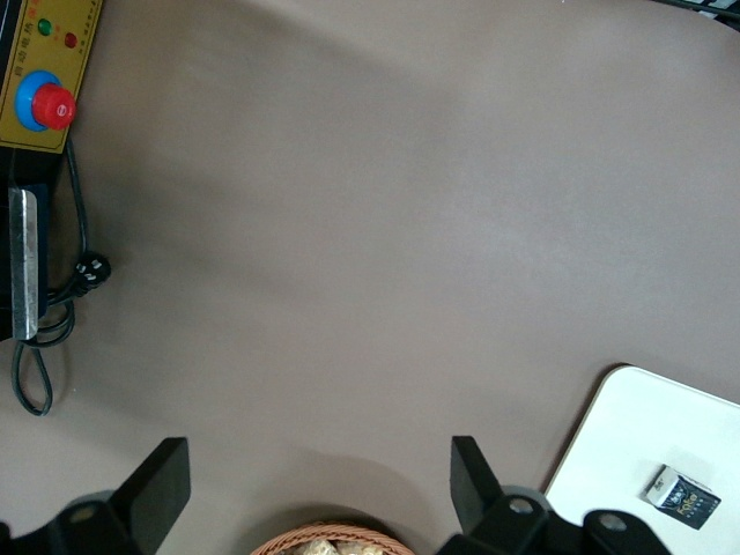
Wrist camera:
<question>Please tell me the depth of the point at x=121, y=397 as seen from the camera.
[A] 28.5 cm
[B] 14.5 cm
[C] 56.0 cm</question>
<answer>[C]</answer>
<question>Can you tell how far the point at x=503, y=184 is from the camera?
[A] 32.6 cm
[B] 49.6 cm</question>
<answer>[B]</answer>
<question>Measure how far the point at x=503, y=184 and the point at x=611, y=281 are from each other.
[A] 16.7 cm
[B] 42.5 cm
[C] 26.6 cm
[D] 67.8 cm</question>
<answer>[A]</answer>
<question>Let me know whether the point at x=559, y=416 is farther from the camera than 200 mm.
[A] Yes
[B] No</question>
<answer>[A]</answer>
